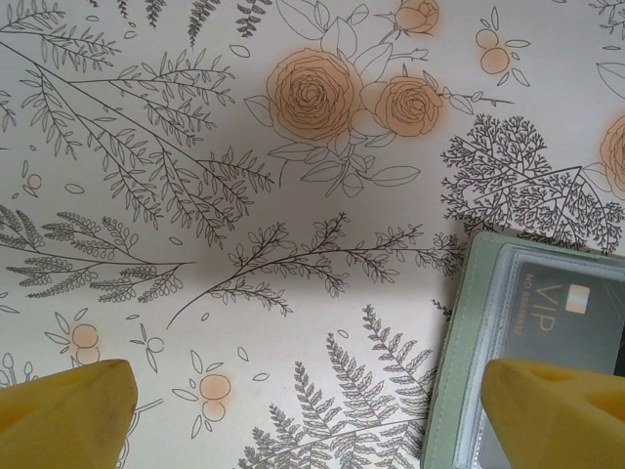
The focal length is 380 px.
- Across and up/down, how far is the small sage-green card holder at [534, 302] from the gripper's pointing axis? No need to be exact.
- right by 9 centimetres and down by 2 centimetres
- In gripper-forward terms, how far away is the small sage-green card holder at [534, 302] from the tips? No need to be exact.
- roughly 6 centimetres
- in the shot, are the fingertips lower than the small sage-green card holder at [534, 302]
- yes
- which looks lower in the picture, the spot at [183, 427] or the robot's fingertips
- the spot at [183, 427]
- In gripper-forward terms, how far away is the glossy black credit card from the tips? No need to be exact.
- roughly 6 centimetres
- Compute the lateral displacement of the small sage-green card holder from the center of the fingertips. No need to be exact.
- right by 9 centimetres
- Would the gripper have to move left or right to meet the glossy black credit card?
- right
